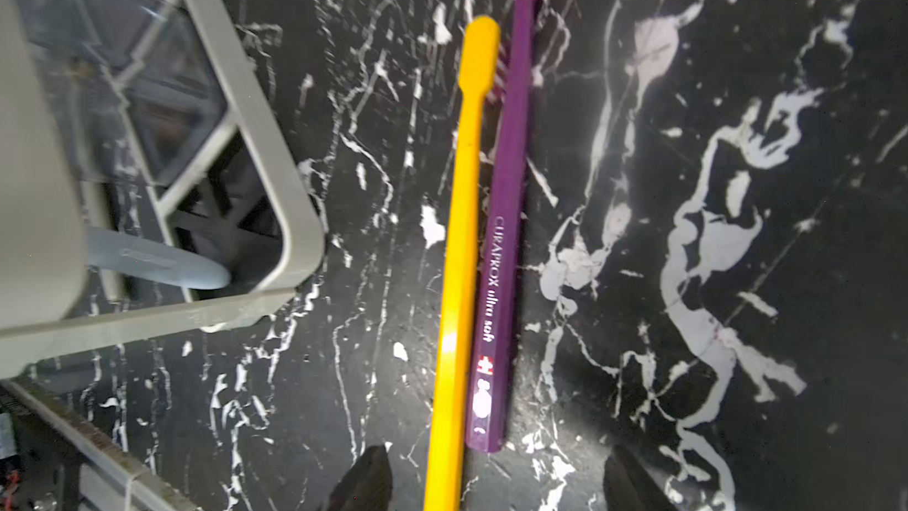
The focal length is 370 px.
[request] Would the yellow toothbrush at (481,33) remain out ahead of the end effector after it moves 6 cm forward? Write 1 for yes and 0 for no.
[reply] 1
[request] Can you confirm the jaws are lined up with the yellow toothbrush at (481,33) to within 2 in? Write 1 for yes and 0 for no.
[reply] 0
